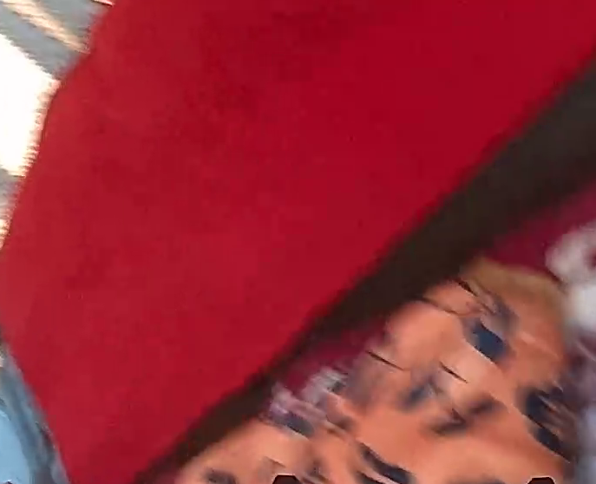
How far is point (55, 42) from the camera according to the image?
767 mm

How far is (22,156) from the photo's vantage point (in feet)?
3.14

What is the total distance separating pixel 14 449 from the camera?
1288 mm

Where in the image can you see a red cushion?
(355, 82)

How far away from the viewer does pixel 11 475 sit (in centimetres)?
123.5

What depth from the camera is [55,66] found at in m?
0.80
